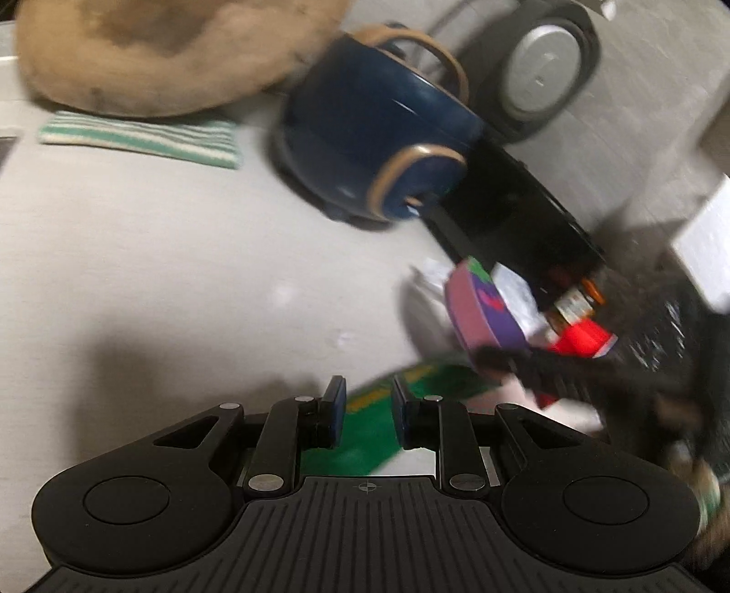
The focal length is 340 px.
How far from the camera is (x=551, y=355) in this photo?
0.670 ft

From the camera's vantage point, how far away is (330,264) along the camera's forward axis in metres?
0.329

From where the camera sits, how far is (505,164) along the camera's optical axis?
416mm

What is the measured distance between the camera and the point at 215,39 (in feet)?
0.834

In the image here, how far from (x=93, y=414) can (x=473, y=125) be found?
1.324 feet

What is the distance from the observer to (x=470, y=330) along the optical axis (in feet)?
0.886

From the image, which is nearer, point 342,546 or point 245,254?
point 342,546

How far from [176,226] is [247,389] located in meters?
0.150

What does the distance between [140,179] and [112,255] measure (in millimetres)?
100

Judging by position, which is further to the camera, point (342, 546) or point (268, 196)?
point (268, 196)

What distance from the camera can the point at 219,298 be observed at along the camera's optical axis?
0.760ft

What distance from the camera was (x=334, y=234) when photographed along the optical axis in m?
0.365

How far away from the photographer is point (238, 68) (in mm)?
289

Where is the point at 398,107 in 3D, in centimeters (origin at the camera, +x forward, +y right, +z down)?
(27.7, 2.9, -17.8)

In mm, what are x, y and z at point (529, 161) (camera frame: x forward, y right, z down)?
(672, 373, -320)

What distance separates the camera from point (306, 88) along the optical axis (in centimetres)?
30.0

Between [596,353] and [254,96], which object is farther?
[254,96]

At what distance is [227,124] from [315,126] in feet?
0.479

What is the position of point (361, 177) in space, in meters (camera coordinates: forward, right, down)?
(0.320, -0.005, -0.121)

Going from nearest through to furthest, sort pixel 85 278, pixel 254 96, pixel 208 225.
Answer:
pixel 85 278 < pixel 208 225 < pixel 254 96

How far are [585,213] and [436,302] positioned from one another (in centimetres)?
46.7

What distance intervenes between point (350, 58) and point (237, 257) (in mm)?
216

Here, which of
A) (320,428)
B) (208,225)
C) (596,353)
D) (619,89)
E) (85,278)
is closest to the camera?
(320,428)
